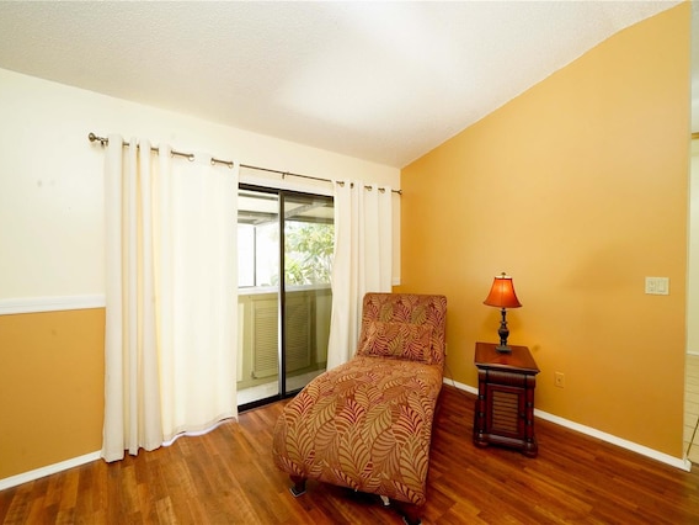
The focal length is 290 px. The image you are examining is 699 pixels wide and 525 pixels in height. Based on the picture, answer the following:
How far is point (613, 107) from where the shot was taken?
194 centimetres

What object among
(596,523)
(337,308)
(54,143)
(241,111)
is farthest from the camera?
(337,308)

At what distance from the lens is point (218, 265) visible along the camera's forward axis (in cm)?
226

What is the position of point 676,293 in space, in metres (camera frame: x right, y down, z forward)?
(2.01, 0.19, 1.71)

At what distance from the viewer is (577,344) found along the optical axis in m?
2.10

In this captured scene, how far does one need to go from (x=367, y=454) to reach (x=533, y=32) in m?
2.63

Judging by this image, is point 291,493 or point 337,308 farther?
point 337,308

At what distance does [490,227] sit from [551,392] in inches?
56.3

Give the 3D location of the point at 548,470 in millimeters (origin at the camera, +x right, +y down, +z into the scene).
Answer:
(1202, 1251, 1702)

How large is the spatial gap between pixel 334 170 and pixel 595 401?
2.89 meters

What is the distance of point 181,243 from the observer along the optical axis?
83.7 inches

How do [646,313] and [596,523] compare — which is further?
[646,313]

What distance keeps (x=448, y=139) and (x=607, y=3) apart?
1.40 meters

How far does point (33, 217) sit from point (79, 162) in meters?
0.41

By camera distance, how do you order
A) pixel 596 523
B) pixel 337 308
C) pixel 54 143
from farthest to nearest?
pixel 337 308 > pixel 54 143 > pixel 596 523

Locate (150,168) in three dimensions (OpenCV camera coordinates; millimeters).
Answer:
(-1345, -640, 1995)

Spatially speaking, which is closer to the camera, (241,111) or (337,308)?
(241,111)

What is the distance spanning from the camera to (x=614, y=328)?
194 centimetres

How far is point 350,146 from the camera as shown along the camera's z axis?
2880mm

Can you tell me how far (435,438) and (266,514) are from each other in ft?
3.86

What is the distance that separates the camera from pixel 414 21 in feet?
5.31

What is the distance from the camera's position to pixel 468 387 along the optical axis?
2777mm

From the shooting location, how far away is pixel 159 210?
6.70 ft
